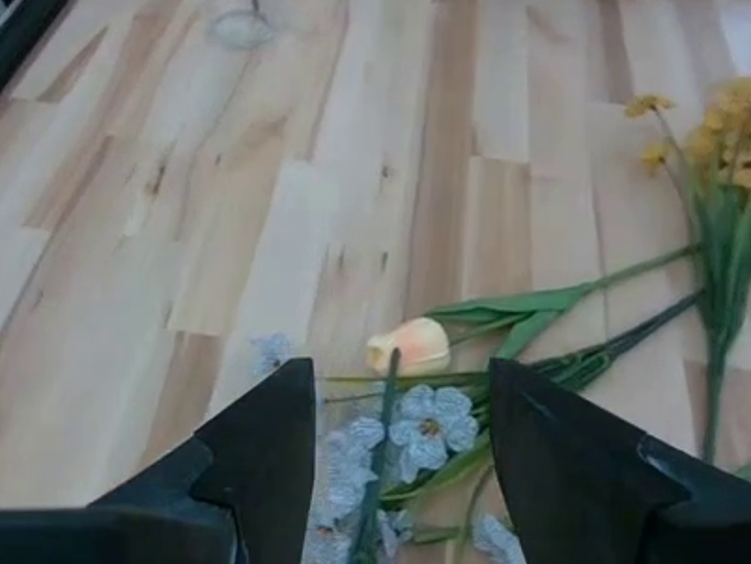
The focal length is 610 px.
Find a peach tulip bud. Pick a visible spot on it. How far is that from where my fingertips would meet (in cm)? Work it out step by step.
Where the fingertips would meet: pixel (402, 390), depth ≈ 11.0 cm
Peach tulip bud: pixel (417, 337), depth ≈ 32.5 cm
Forward = object depth - fingertip depth = 32.5 - 11.0 = 21.5 cm
Right of the fingertips ≈ 2.8 cm
Down from the fingertips ≈ 0.9 cm
Distance = sqrt(forward^2 + right^2 + down^2) = sqrt(21.5^2 + 2.8^2 + 0.9^2) = 21.7 cm
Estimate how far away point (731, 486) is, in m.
0.062
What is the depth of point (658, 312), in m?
0.373
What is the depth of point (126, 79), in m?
0.479
